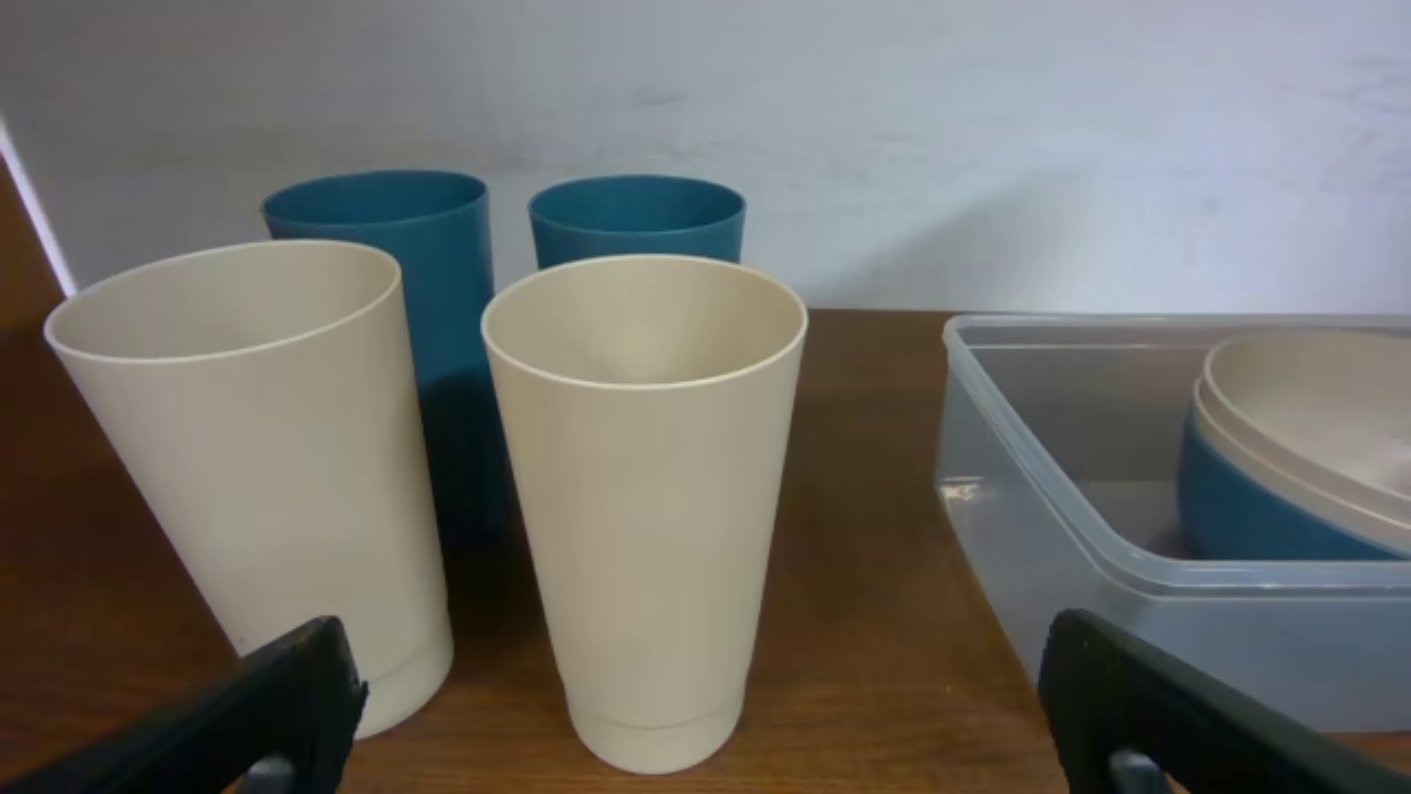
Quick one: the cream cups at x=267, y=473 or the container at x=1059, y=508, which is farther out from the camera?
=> container
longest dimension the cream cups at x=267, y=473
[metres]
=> 0.18
